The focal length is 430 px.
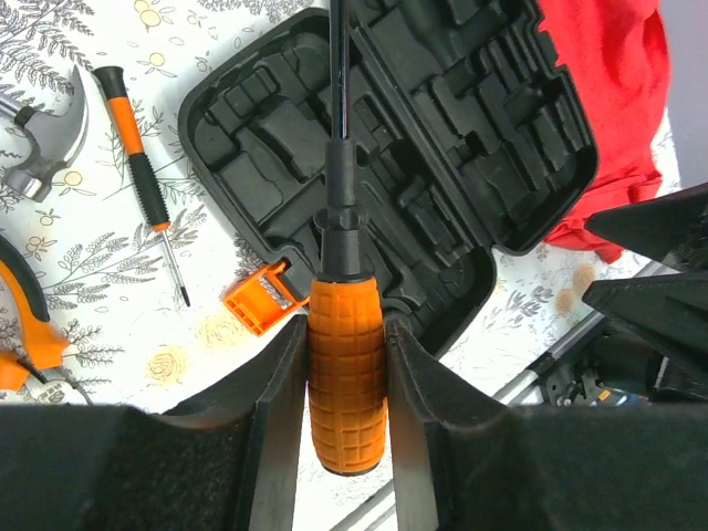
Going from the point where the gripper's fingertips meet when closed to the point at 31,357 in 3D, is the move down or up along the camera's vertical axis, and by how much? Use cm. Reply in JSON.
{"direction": "down", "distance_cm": 2.7}

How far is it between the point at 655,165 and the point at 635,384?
285 mm

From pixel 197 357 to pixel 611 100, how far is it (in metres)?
0.471

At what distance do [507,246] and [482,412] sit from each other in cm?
33.4

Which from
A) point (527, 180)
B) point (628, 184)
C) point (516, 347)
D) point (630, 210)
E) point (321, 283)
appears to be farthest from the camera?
point (628, 184)

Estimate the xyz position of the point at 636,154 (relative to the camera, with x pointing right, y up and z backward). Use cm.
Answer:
(30.7, 12.9, -46.6)

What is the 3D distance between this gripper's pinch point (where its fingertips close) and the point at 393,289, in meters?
0.186

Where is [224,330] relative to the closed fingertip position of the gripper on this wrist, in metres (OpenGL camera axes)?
(-0.085, -0.021, -0.139)

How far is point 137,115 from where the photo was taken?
0.258 m

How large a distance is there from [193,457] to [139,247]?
0.247 meters

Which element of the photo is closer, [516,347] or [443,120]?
[443,120]

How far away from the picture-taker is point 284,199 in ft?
0.956

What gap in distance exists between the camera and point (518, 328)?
42.7 cm

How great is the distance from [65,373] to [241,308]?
4.11 inches

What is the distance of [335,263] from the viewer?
0.418ft

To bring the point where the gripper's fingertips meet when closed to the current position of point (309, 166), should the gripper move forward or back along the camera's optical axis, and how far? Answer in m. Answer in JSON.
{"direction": "forward", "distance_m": 0.133}

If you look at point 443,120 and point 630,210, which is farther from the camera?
point 443,120

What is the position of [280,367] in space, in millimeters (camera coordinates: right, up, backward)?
(-17, -22, -97)

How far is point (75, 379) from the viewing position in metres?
0.248

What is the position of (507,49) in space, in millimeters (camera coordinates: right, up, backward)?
(123, 182, -349)

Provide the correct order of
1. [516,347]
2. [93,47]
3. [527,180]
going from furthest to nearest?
1. [516,347]
2. [527,180]
3. [93,47]

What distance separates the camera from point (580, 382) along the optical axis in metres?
0.457

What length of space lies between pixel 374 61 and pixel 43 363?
27.4 centimetres

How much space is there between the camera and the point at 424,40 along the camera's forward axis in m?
0.331

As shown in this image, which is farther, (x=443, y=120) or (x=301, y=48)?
(x=443, y=120)

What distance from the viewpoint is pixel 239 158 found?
0.852 ft

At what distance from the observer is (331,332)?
0.414ft
